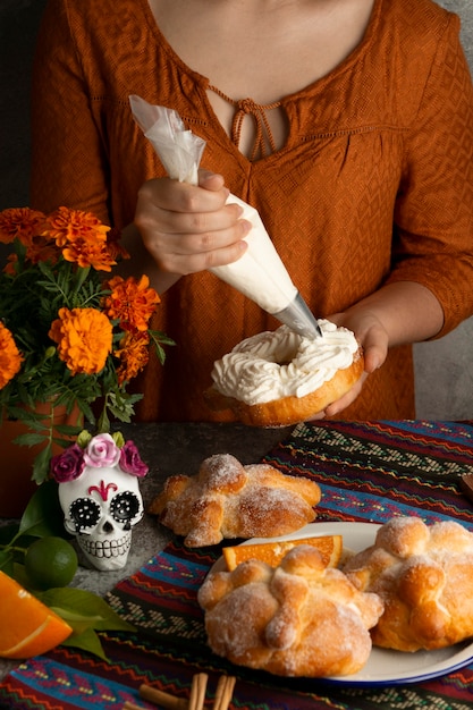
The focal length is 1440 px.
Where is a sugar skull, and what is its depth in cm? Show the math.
Position in the image: (101, 498)
Endpoints: (95, 437), (107, 569)
Apparent size = sqrt((107 - 95)^2 + (569 - 437)^2) = 133 px
Real size: about 9.9 cm
Depth = focal length * real size / apparent size = 1440 * 9.9 / 133 = 107.2 cm
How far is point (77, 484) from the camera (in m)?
1.061
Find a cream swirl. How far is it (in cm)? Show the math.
Position in the image: (283, 363)
Endpoints: (213, 381), (357, 344)
Apparent size = sqrt((357 - 213)^2 + (381 - 344)^2) = 149 px
Real size: about 12.3 cm
Depth = focal length * real size / apparent size = 1440 * 12.3 / 149 = 118.9 cm
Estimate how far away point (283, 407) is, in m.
1.171
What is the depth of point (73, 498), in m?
1.061
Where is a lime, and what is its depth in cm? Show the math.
Position in the image: (50, 563)
Endpoints: (28, 580), (72, 546)
Apparent size = sqrt((72 - 28)^2 + (580 - 546)^2) = 56 px
Real size: about 4.0 cm
Depth = focal length * real size / apparent size = 1440 * 4.0 / 56 = 102.9 cm
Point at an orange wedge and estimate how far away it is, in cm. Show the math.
Position in the image: (280, 550)
Endpoints: (224, 555), (343, 546)
Apparent size = sqrt((343 - 224)^2 + (555 - 546)^2) = 119 px
Real size: about 8.8 cm
Depth = focal length * real size / apparent size = 1440 * 8.8 / 119 = 106.5 cm
